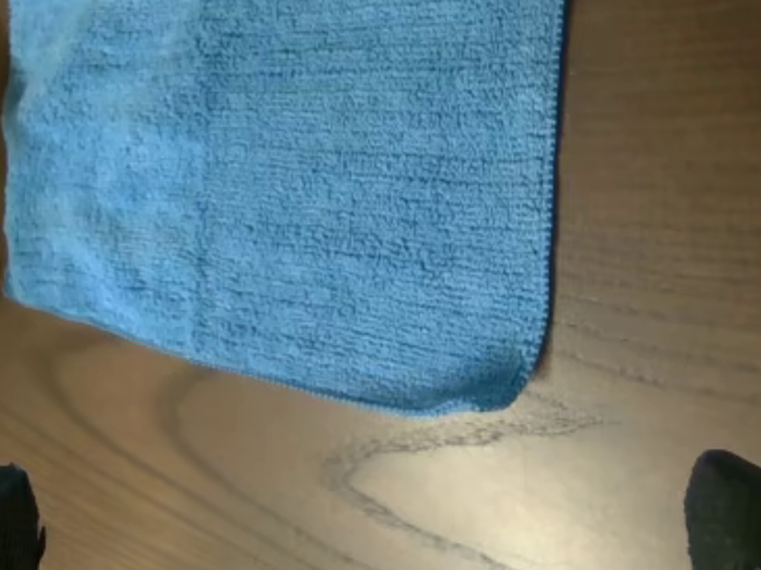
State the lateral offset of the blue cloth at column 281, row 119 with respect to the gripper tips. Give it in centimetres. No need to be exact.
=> Left by 3 centimetres
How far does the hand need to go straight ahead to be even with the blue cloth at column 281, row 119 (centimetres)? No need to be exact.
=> 19 centimetres
